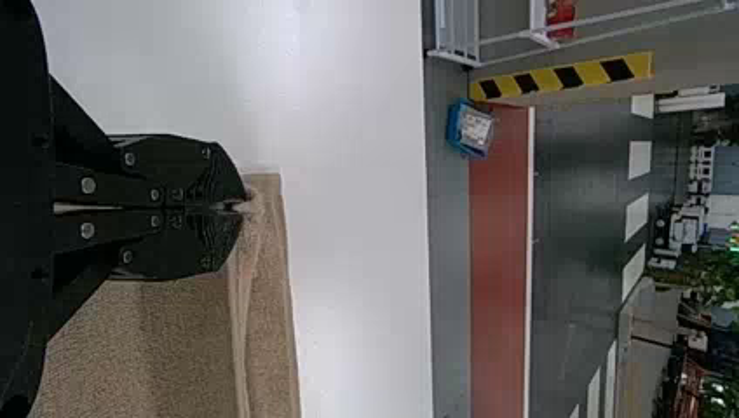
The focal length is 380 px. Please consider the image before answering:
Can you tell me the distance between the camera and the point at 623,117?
4969 mm

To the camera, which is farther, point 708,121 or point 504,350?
point 708,121

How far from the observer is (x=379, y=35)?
13.83 inches

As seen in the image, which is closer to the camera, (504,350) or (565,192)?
(504,350)

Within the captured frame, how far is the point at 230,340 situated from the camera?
26.4 cm

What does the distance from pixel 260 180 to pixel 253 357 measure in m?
0.13

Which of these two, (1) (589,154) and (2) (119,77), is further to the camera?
(1) (589,154)

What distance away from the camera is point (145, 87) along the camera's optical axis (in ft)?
0.73

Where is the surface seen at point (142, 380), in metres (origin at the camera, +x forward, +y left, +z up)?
(0.226, 0.138, -0.105)

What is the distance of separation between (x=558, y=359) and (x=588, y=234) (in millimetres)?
1376

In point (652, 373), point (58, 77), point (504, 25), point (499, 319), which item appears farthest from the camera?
point (652, 373)

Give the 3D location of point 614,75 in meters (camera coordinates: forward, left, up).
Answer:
(1.574, -1.030, 0.555)

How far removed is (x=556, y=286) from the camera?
3.43 meters

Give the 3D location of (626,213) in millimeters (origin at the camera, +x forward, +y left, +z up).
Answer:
(5450, -3740, -87)

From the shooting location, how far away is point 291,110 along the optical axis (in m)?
0.29

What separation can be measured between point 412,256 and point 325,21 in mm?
245

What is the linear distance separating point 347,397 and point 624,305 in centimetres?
676.2

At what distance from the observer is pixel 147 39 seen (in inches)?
8.66

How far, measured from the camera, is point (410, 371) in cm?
42.4

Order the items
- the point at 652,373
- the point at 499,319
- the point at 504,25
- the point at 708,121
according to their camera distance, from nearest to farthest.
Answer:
the point at 504,25
the point at 499,319
the point at 652,373
the point at 708,121

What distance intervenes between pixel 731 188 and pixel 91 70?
14.80 meters

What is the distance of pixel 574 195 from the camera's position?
362.0cm

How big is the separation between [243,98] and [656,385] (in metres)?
10.94
